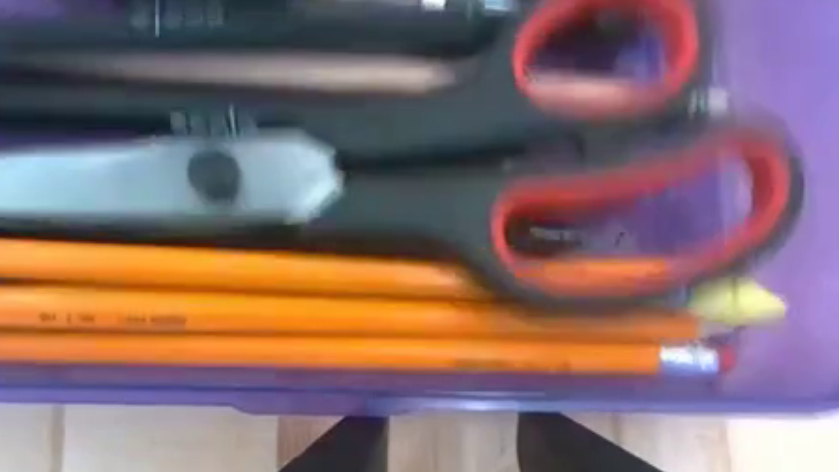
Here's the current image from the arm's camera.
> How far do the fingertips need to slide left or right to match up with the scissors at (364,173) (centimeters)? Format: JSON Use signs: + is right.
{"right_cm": -1.6}
